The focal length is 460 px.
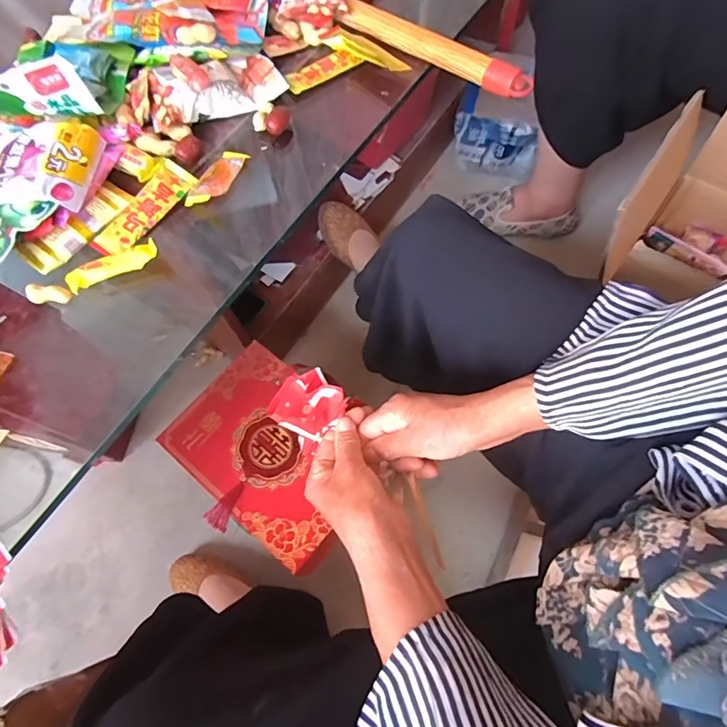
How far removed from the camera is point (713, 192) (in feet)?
2.289

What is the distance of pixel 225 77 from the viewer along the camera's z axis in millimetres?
457

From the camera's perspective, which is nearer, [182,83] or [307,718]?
[307,718]

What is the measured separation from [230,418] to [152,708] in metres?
0.380

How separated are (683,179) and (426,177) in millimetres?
511

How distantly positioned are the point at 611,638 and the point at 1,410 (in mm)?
797

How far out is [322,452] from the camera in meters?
0.401

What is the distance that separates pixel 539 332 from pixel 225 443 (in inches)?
16.58

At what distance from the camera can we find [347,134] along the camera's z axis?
844 millimetres

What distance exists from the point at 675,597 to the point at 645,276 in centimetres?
39.1

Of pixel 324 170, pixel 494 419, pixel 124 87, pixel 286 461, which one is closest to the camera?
pixel 494 419

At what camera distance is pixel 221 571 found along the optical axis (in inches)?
27.62

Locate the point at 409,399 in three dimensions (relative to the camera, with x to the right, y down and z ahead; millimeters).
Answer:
(39, 30, 385)

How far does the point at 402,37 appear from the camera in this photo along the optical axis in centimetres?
48.1

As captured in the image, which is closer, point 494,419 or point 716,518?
point 716,518

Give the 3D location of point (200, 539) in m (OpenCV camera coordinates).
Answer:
(-0.266, 0.287, 0.747)

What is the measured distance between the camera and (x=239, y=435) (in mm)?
609

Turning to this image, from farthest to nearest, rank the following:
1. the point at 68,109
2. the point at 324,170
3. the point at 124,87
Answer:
1. the point at 324,170
2. the point at 124,87
3. the point at 68,109

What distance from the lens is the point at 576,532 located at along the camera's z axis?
36.9 centimetres

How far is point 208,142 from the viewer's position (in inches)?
18.97

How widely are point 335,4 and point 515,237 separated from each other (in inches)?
23.91

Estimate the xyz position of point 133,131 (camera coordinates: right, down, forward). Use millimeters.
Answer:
(-220, -222, 437)

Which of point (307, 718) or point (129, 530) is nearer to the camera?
point (307, 718)
